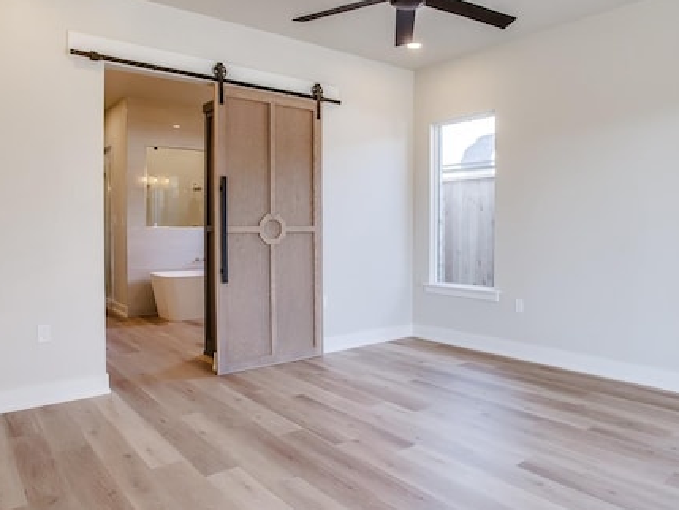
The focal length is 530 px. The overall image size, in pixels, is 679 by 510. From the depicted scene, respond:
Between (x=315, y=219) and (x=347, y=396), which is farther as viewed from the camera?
(x=315, y=219)

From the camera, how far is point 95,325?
12.7 ft

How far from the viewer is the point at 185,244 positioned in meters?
7.68

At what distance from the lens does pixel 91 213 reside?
12.5 ft

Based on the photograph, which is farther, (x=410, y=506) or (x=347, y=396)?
(x=347, y=396)

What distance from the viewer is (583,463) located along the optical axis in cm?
255

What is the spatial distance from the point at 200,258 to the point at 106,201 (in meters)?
1.51

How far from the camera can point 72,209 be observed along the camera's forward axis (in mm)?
3745

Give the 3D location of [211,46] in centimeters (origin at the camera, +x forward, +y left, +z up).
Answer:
(432, 101, 166)

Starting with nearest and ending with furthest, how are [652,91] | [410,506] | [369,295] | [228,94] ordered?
1. [410,506]
2. [652,91]
3. [228,94]
4. [369,295]

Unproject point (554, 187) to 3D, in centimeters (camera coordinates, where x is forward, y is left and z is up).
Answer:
(435, -183, 57)

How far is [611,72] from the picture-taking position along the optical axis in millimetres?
3910

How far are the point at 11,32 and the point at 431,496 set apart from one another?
3.68 meters

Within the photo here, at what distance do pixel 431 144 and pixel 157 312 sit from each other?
4290 mm

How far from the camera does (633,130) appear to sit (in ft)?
12.5

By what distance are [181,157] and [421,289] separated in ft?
13.6

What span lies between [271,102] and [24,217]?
6.72 ft

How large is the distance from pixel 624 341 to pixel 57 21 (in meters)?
4.61

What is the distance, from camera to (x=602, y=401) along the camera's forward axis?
136 inches

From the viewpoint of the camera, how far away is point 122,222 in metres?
7.37

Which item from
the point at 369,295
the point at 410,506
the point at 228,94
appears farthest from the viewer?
the point at 369,295

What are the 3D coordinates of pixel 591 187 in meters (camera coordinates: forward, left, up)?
(4.08, -2.02, 0.54)

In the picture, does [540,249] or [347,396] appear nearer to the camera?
[347,396]
